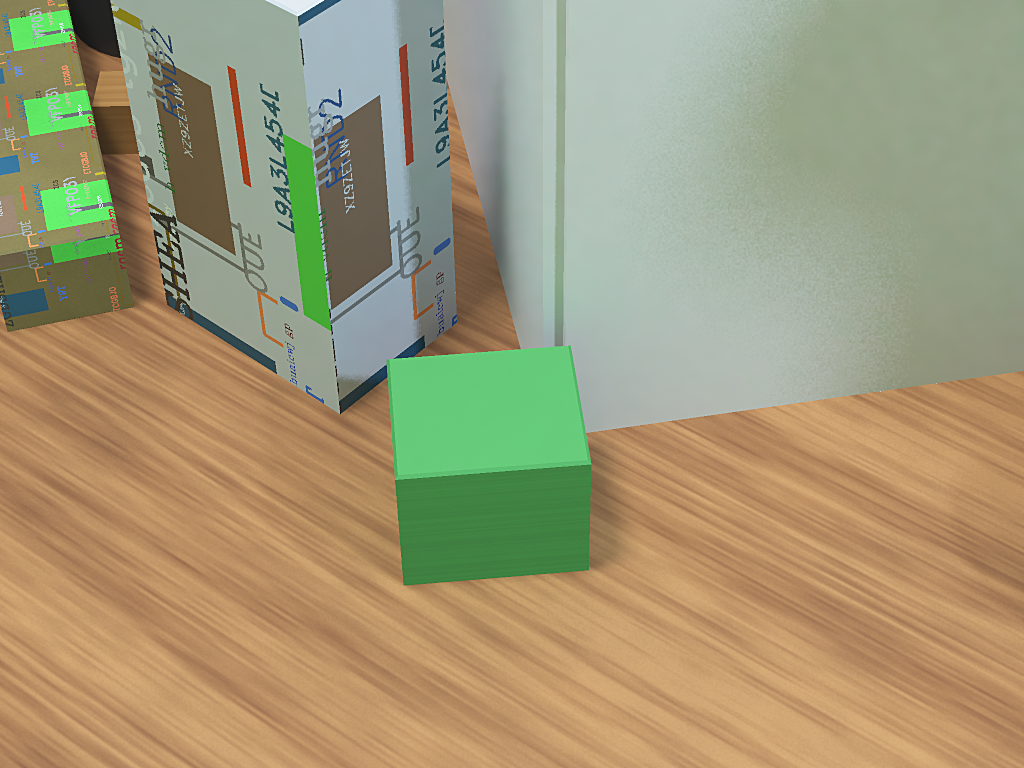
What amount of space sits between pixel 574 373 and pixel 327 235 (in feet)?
0.293

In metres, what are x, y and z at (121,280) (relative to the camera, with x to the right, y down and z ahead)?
(-0.140, -0.037, 0.686)

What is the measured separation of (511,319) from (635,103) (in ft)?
0.495

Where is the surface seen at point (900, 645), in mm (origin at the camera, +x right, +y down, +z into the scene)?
(119, 80, 582)

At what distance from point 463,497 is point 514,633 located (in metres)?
0.047

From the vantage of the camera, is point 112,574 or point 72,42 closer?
point 112,574

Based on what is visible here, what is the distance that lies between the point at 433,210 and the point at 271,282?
0.195ft

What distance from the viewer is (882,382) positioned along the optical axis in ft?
2.159

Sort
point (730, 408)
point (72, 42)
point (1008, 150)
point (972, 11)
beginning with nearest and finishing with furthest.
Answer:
1. point (972, 11)
2. point (1008, 150)
3. point (730, 408)
4. point (72, 42)

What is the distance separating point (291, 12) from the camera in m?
0.543

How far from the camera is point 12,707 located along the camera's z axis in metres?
0.570

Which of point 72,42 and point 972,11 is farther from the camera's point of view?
point 72,42

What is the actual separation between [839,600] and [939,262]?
11.7 centimetres

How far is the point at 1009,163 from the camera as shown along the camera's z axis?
0.598 meters

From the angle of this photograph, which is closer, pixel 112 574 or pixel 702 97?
pixel 702 97

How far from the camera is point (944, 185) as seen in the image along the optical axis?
60.0 cm

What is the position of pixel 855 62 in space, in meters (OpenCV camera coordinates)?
(0.101, -0.094, 0.559)

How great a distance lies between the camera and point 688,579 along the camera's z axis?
0.602 metres

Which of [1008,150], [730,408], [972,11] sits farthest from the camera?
[730,408]

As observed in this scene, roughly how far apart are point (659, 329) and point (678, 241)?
37 millimetres

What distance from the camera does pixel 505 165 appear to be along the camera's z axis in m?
0.652

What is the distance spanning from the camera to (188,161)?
2.062 ft

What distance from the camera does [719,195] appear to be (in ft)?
1.921
